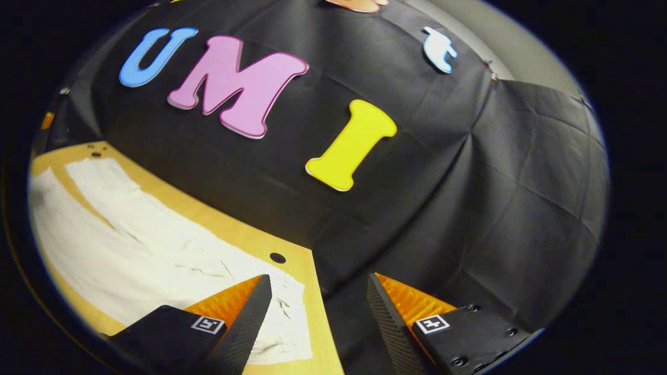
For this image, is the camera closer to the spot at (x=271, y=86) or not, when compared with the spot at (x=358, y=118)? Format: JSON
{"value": true}

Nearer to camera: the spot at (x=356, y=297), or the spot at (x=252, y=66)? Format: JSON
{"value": "spot at (x=252, y=66)"}

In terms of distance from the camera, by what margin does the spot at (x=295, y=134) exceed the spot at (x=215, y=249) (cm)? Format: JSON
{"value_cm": 11.4}

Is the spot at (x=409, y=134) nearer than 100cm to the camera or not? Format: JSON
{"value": true}

